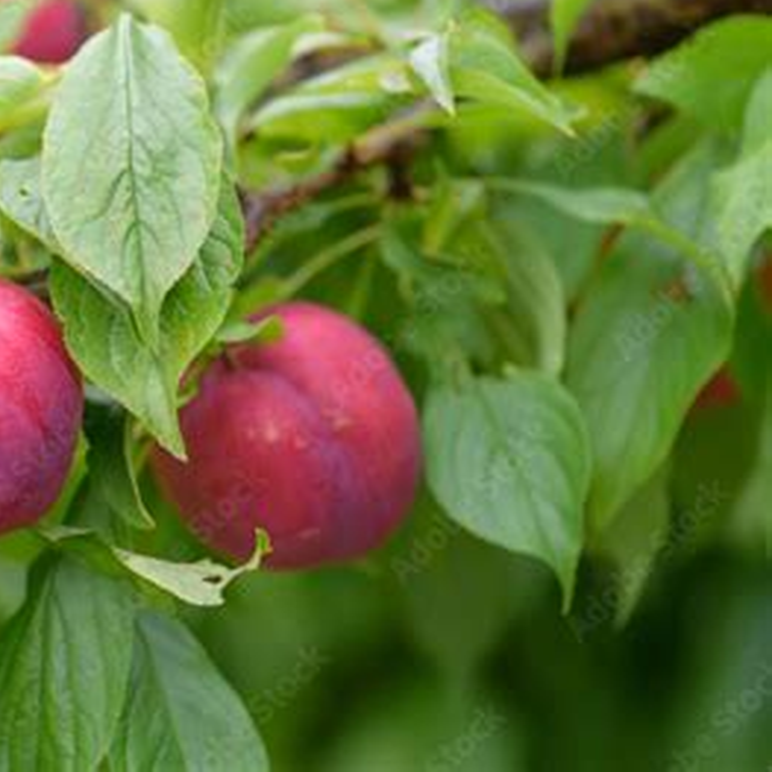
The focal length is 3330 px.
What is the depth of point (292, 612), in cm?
74.8
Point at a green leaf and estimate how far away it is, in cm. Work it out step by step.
Location: (647, 344)
Edges: (603, 526), (697, 154)
Apparent size = √((697 - 603)² + (526 - 154)²) = 384 px
Real size ≈ 7.0 cm
Distance = focal length × real size / apparent size = 3330 × 7.0 / 384 = 60.7 cm
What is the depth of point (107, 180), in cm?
50.4
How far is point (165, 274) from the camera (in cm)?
49.6
